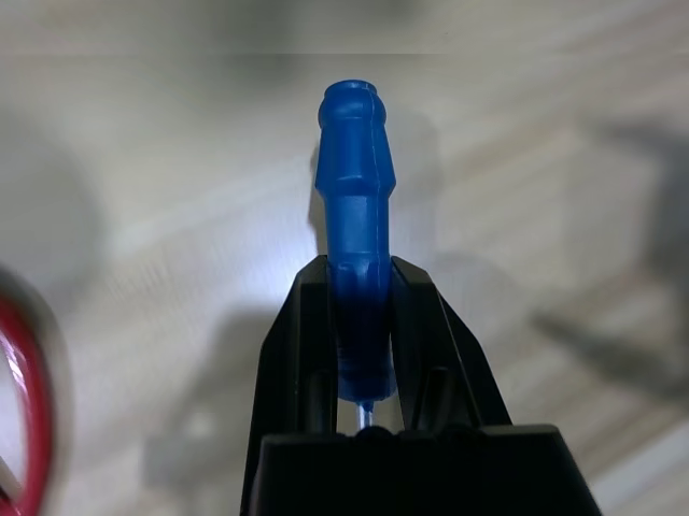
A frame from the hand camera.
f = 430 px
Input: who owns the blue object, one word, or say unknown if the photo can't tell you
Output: Unknown
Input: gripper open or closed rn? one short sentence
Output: The gripper is closed on the blue object.
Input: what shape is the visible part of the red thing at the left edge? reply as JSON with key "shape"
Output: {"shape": "curved"}
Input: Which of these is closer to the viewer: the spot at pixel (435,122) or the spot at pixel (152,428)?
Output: The spot at pixel (152,428)
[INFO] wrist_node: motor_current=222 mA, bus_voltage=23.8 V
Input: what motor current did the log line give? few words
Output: 222 mA
